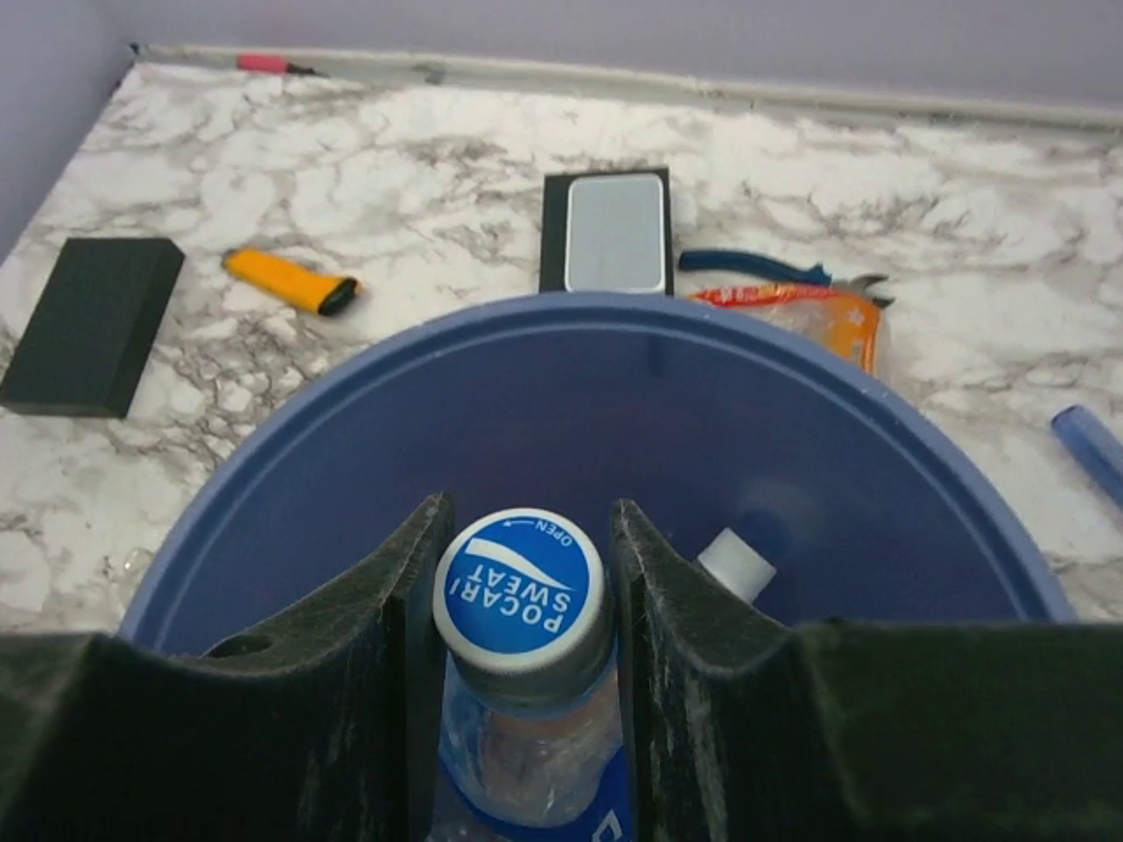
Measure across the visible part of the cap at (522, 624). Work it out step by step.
Real size ≈ 3.4 cm
Edges: (517, 509), (527, 708)
Size in the image = √((527 - 517)² + (708 - 509)²) = 199 px
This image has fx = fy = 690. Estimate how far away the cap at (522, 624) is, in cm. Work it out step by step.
Depth = focal length × real size / size in the image = 690 × 3.4 / 199 = 11.8 cm
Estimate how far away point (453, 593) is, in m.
0.115
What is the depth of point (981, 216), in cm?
51.9
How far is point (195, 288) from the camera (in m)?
0.584
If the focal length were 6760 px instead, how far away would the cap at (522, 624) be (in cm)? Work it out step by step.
Depth = focal length × real size / size in the image = 6760 × 3.4 / 199 = 115.5 cm
